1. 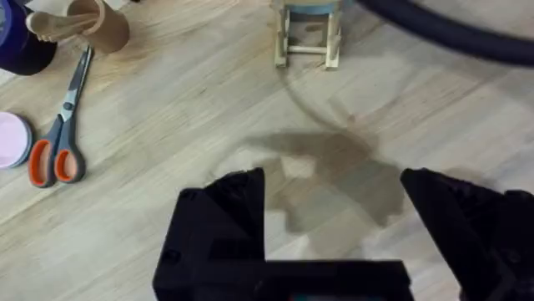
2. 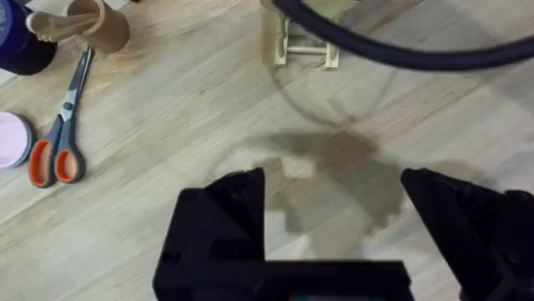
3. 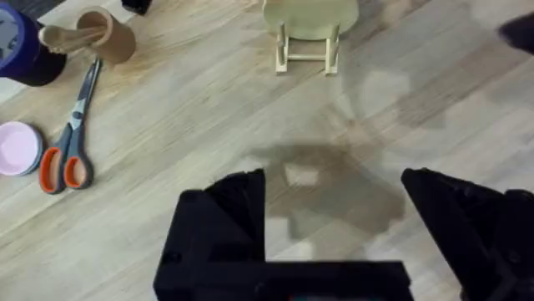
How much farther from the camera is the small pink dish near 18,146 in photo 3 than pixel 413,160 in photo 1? 6.0 cm
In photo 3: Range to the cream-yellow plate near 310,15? 39.8 cm
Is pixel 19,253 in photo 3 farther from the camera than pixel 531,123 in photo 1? yes
